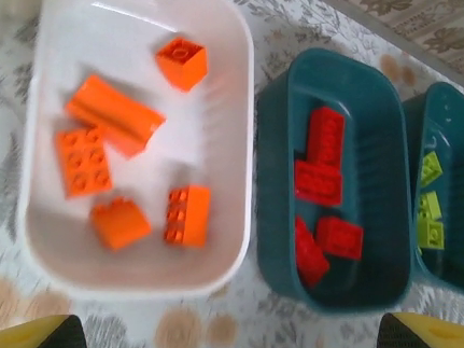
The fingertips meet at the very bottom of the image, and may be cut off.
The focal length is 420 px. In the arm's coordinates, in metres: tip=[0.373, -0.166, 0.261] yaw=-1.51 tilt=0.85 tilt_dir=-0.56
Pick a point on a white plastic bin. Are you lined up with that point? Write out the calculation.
White plastic bin: pixel (247, 82)
Where the gripper would land if it went straight down: (36, 290)
Error right in the image ≈ 0.138 m
Error up in the image ≈ 0.163 m
Image right, in the arm's axes = (cos(yaw), sin(yaw)) = (cos(-1.51), sin(-1.51)) = (0.061, -0.998)
Image up, in the arm's axes = (-sin(yaw), cos(yaw)) = (0.998, 0.061)
Move = error right × image right + error up × image up = 0.138 × (0.061, -0.998) + 0.163 × (0.998, 0.061) = (0.171, -0.128) m
New position = tip + move = (0.373, -0.166) + (0.171, -0.128) = (0.544, -0.294) m
Length of the move = √(0.171² + (-0.128)²) = 0.214 m
Lined up (within 0.02 m)? 0.214 ≥ 0.02, so no
